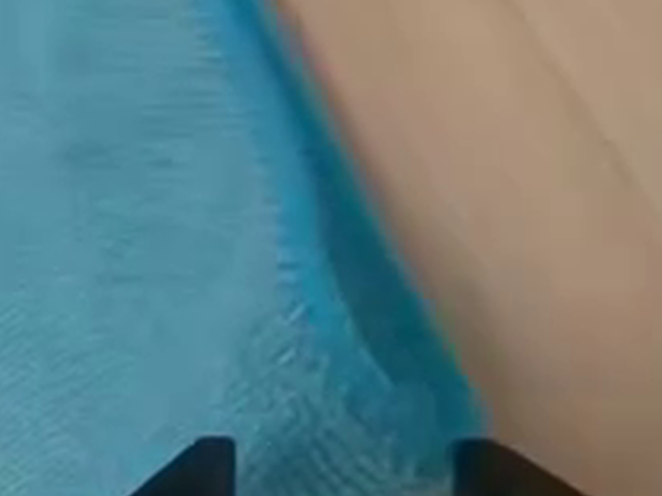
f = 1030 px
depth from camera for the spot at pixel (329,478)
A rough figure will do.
13 cm.
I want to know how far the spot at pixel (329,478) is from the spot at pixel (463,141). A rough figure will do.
4 cm.
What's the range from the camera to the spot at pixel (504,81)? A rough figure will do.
12 cm.
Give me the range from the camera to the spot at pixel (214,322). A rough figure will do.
14 cm.
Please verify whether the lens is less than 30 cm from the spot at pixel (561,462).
Yes.
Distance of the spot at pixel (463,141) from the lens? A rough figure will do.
13 cm.
